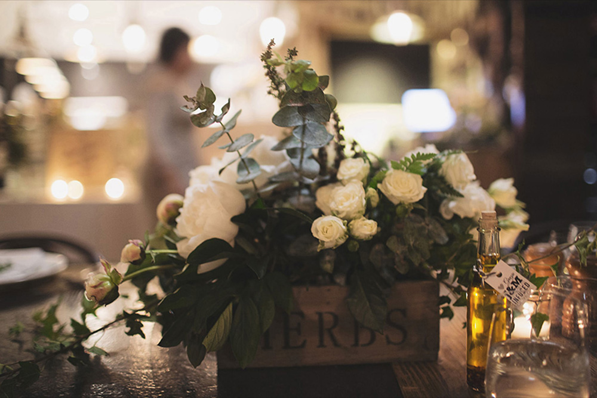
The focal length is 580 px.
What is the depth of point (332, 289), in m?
0.714
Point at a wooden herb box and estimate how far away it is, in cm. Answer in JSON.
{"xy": [344, 336], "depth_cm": 72.4}
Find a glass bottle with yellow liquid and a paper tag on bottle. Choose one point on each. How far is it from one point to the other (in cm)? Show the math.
Glass bottle with yellow liquid: at (484, 304), depth ≈ 63.6 cm
Paper tag on bottle: at (510, 284), depth ≈ 59.3 cm
Gap in the image plane ≈ 3.1 cm
Depth gap = 63.6 - 59.3 = 4.3 cm
Distance = sqrt(gap in the image plane^2 + depth gap^2) = sqrt(3.1^2 + 4.3^2) = 5.3 cm
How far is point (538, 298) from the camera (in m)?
0.573
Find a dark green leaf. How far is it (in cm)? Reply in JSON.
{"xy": [245, 331], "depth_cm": 66.1}
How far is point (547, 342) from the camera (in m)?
0.554
